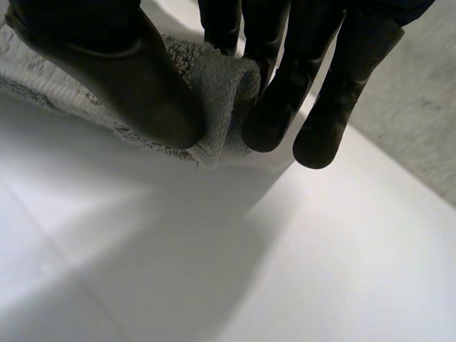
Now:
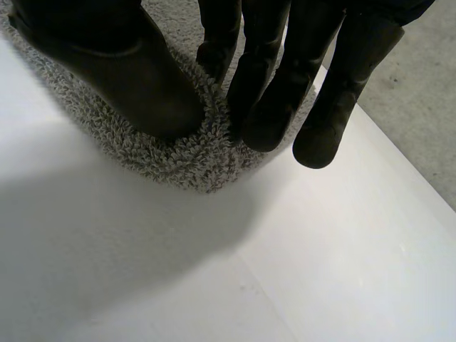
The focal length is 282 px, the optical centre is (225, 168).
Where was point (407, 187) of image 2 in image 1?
[349, 153]
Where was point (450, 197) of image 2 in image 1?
[399, 156]
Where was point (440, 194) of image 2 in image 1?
[389, 155]
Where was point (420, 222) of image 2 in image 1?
[363, 185]
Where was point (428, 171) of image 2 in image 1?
[374, 134]
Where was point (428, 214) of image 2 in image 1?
[374, 176]
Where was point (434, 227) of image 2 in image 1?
[381, 188]
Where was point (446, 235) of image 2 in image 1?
[394, 193]
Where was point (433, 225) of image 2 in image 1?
[379, 186]
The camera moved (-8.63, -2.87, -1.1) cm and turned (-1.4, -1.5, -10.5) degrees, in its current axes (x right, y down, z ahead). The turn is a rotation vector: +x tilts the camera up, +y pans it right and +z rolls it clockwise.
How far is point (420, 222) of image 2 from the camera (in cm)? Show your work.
In image 1: (363, 185)
Lens distortion: small
With the camera's turn undone = (363, 185) rotated by (1.4, 1.5, 10.5) degrees = (367, 204)
Parallax in x = 367 - 420 = -53 px
Pixels from centre = 367 - 225 = 142 px
Depth = (focal length * move right - pixels from centre * move ahead) / parallax = (282 * (-8.63) - 142 * (-1.1)) / (-53) = (-2433.66 - (-156.2)) / (-53) = -2277.46 / (-53) = 43.0 cm
